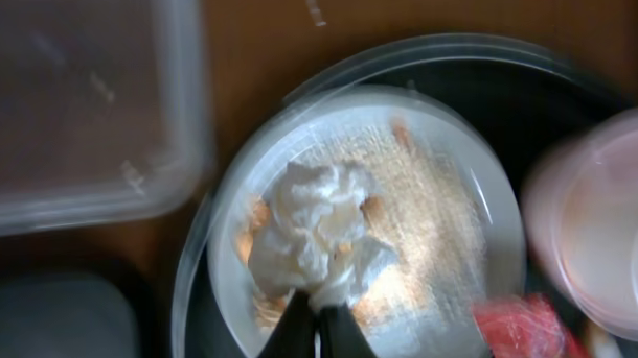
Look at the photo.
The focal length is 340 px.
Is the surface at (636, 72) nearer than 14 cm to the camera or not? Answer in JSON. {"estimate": false}
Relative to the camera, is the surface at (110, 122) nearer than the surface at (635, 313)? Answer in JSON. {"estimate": false}
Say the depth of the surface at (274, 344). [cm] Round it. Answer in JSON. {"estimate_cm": 6}
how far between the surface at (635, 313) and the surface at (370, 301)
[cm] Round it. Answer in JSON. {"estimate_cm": 12}
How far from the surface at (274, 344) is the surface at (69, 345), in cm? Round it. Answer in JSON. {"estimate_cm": 21}
